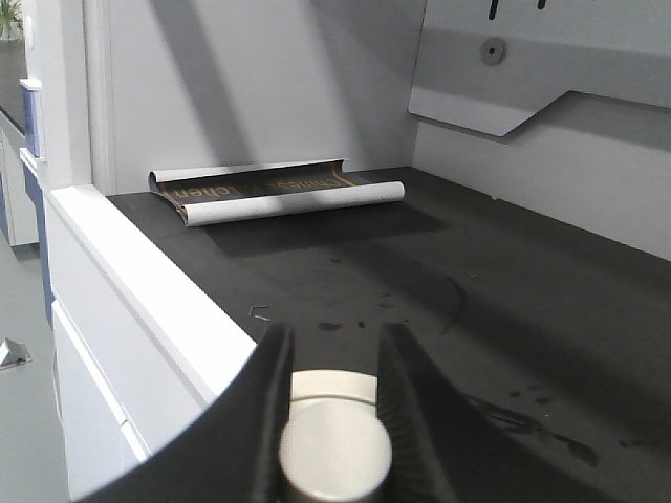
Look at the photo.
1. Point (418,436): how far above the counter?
approximately 9.7 in
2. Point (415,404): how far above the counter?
approximately 9.7 in
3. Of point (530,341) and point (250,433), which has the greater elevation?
point (250,433)
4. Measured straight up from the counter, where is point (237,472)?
approximately 9.7 in
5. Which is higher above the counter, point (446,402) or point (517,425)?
point (446,402)
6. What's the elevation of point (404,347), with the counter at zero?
approximately 9.5 in
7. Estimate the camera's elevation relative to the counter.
approximately 12.0 in
